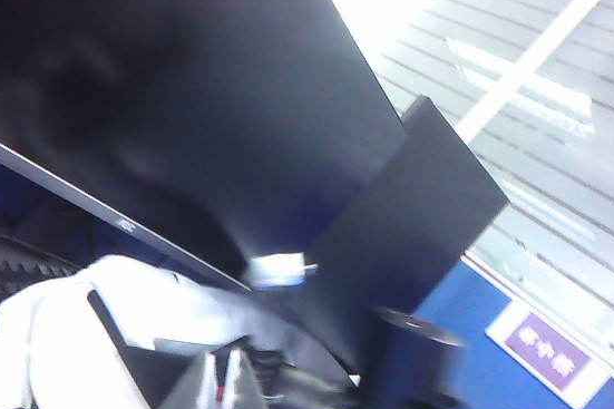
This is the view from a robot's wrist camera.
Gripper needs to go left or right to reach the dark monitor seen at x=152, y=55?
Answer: Left
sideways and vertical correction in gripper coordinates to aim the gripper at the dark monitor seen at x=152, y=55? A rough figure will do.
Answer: 5 inches left, then 3 inches down
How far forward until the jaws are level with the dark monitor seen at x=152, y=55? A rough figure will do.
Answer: 17 inches
